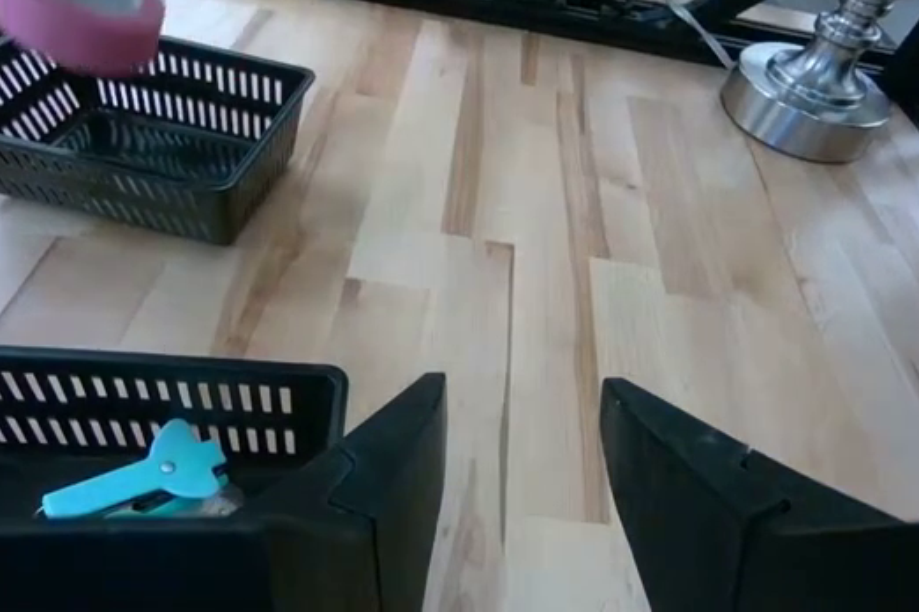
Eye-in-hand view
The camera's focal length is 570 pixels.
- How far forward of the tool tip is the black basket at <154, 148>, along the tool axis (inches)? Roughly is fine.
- 10 inches.
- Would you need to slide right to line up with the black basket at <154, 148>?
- Nope.
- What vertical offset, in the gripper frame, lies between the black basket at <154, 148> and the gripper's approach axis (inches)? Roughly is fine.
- 1 inch up.
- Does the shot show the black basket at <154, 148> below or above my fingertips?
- The black basket at <154, 148> appears above the fingertips in the shot.
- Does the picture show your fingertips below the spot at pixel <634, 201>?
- Yep.
